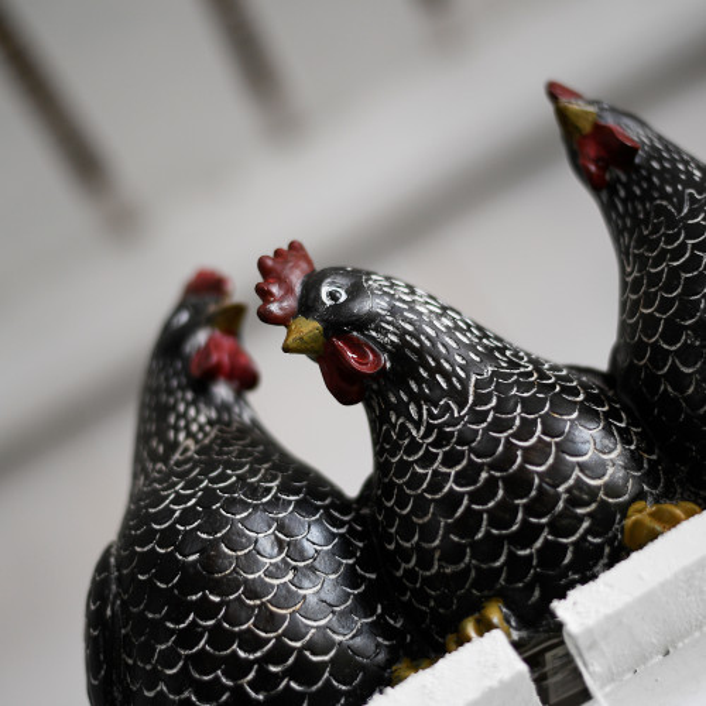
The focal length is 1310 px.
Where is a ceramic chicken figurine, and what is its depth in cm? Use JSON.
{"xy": [466, 444], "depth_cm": 37.9}
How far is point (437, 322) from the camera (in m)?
0.395
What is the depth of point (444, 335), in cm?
39.2
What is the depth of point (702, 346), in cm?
38.4
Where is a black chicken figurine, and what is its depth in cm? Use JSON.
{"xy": [230, 547], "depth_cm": 38.8}
